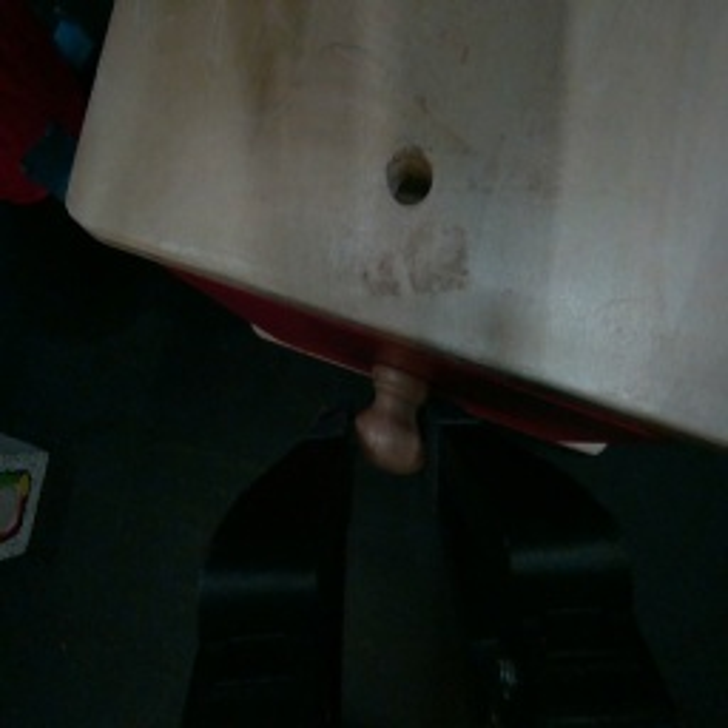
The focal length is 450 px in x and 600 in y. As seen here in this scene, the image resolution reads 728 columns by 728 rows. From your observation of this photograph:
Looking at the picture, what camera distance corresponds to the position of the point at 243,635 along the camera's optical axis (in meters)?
0.070

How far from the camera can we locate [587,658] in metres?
0.067

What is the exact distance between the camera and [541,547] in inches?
2.85

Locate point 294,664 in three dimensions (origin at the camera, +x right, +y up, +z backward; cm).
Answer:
(-1.1, -3.5, -6.8)

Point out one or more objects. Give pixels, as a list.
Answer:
- pale panel (430, 143)

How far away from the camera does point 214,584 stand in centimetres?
7.1

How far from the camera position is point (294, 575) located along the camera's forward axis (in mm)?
71

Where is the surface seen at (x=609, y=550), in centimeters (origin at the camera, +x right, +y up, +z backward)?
(4.0, -2.3, -7.2)

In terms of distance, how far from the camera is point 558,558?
72 millimetres

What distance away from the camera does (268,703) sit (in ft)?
0.211

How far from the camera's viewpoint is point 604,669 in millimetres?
66
